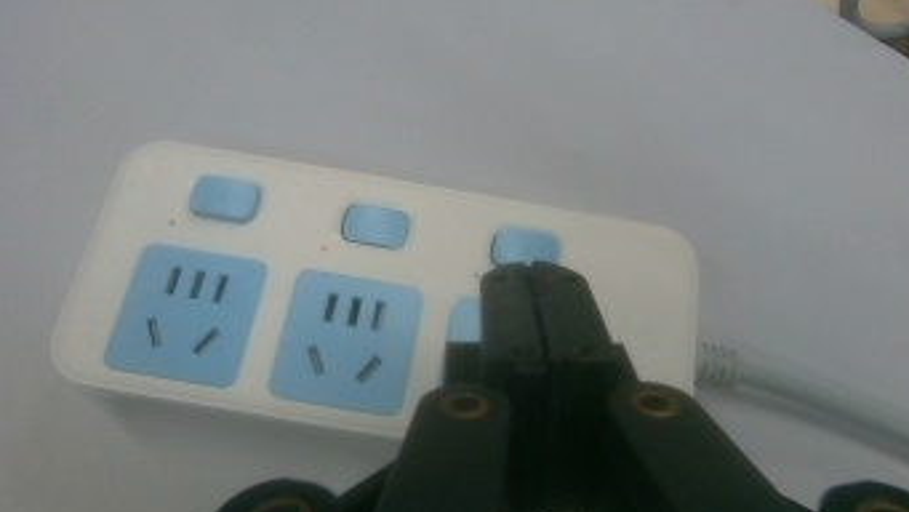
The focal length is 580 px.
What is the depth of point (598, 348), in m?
0.081
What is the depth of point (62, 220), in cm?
18.6
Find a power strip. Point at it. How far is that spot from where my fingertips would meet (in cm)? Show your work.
Where the fingertips would meet: pixel (522, 305), depth ≈ 11.2 cm
Power strip: pixel (275, 292), depth ≈ 15.3 cm
Ahead = object depth - fingertip depth = 15.3 - 11.2 = 4.1 cm
Right of the fingertips ≈ -6.2 cm
Down from the fingertips ≈ -0.1 cm
Distance = √(ahead² + right² + down²) = √(4.1² + (-6.2)² + (-0.1)²) = 7.4 cm
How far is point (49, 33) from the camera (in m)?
0.207
